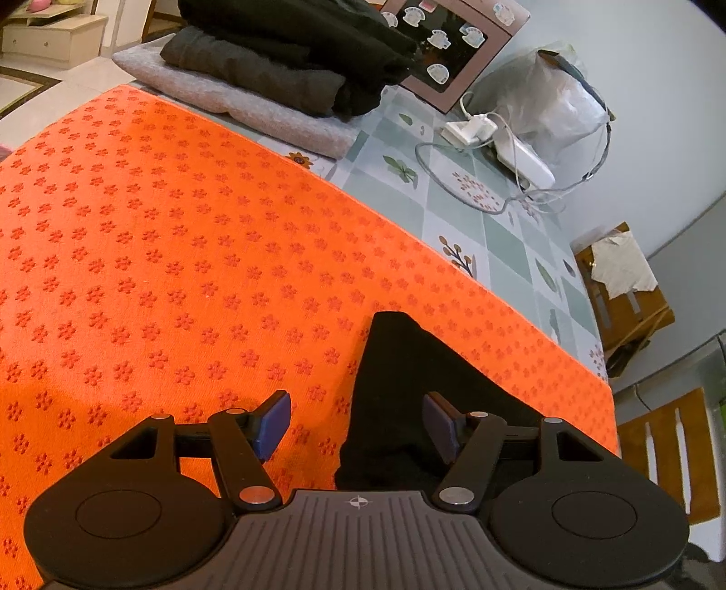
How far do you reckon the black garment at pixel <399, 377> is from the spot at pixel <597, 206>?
1.198 m
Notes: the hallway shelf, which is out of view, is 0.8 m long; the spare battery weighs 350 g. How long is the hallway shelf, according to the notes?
0.8 m
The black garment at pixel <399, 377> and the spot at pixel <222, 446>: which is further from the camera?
the black garment at pixel <399, 377>
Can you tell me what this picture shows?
A black gripper is held over a dark piece of cloth on an orange flower-patterned mat, on a table with a checked leaf-print cloth, folded dark fabrics, a white power strip and a plastic bag, with wooden chairs nearby.
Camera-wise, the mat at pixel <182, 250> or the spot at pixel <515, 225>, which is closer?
the mat at pixel <182, 250>
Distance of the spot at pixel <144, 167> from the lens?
0.218 m
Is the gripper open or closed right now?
It's open.
